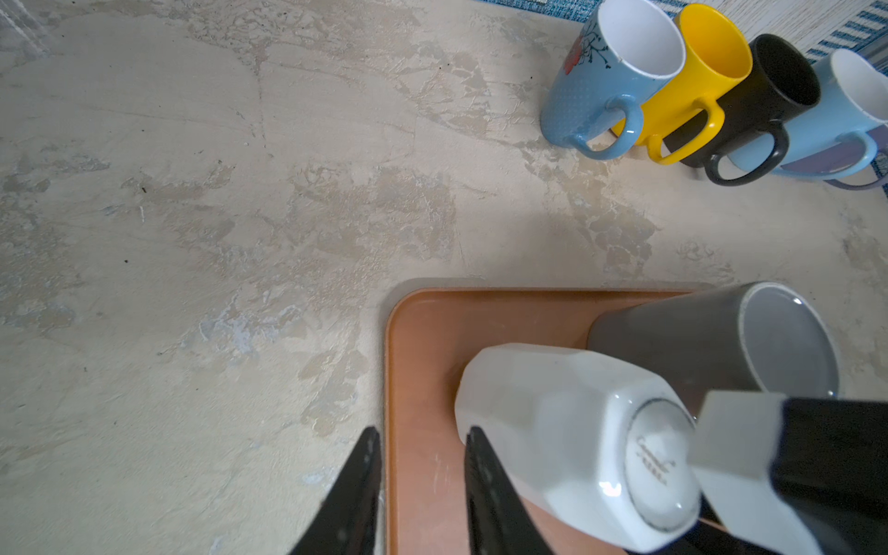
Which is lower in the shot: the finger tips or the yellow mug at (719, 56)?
the finger tips

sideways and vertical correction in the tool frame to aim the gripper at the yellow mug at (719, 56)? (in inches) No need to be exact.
11 inches right, then 5 inches up

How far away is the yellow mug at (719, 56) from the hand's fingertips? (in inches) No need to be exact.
approx 17 inches

